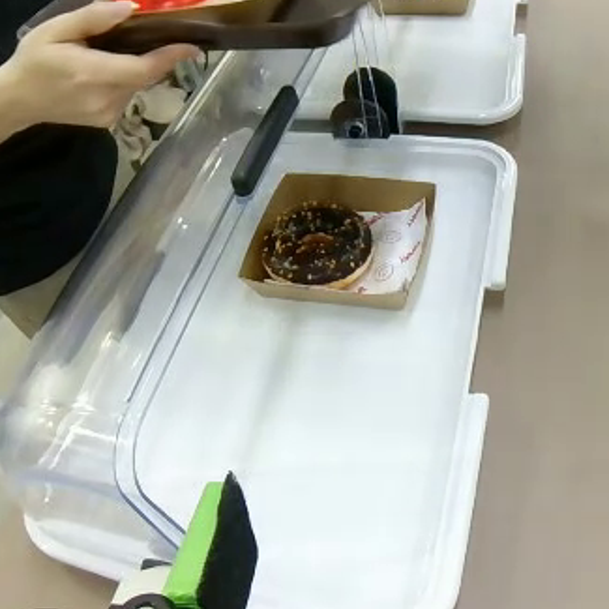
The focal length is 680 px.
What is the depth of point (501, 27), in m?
0.817
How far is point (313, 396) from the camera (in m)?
0.493
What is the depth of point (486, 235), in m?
0.575
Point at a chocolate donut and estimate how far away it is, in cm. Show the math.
Location: (319, 244)
Edge pixels: (264, 238), (370, 249)
Apparent size = sqrt((370 - 264)^2 + (249 - 238)^2) = 107 px
Physical size ≈ 9.2 cm
Distance = focal length * physical size / apparent size = 680 * 9.2 / 107 = 58.5 cm
